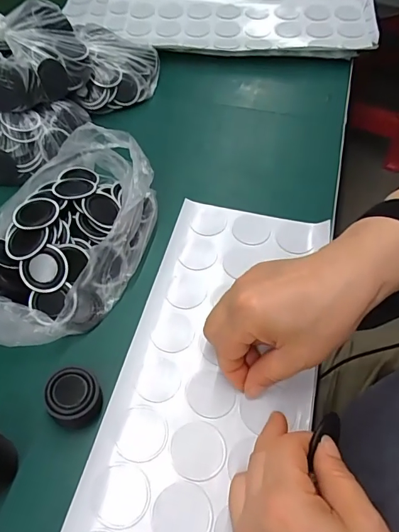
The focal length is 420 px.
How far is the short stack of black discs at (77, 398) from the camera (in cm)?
30.2
